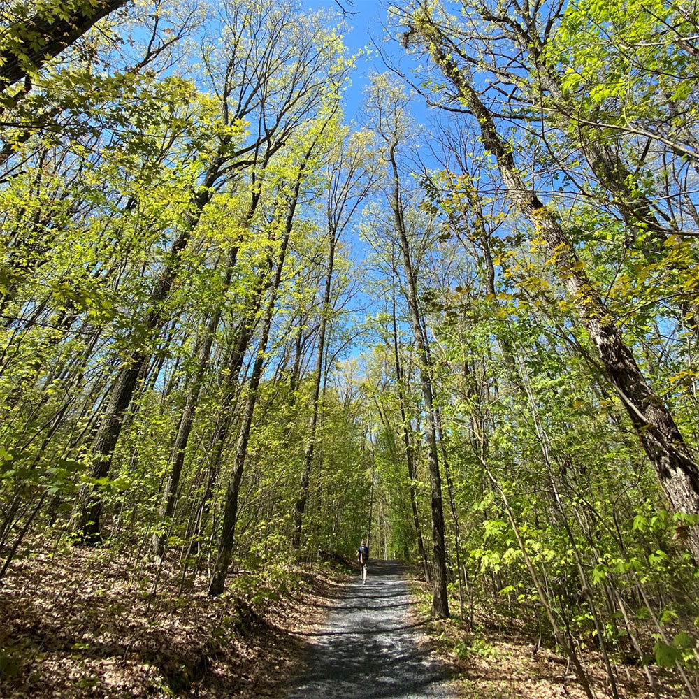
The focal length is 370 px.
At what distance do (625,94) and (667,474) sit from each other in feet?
10.7

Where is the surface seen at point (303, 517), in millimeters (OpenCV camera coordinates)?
(-1485, 5370, 11680)

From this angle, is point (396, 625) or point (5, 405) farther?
point (396, 625)

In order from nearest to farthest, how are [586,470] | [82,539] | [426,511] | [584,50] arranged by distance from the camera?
[584,50] → [586,470] → [82,539] → [426,511]

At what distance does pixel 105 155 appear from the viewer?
3.02 metres

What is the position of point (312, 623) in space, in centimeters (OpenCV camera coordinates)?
(-79, 581, 777)

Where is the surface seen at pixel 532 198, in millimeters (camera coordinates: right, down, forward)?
(2078, -1720, 4156)

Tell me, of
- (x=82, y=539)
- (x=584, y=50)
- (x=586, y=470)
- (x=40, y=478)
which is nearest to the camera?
(x=40, y=478)

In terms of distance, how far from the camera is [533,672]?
201 inches

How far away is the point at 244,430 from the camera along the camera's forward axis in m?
6.66

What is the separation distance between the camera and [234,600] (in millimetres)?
6281

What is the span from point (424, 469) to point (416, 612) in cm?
1007

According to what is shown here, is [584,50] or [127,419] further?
[127,419]

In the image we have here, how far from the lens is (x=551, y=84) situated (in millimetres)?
4805

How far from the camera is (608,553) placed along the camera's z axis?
13.5ft

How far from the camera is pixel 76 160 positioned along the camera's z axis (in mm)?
4434

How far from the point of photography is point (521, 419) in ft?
14.6

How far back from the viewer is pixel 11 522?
3188 mm

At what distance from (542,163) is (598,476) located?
12.0 ft

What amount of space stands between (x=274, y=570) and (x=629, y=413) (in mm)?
7750

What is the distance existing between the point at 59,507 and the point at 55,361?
160 inches

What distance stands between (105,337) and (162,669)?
3.80 metres

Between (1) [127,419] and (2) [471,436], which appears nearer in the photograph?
(2) [471,436]
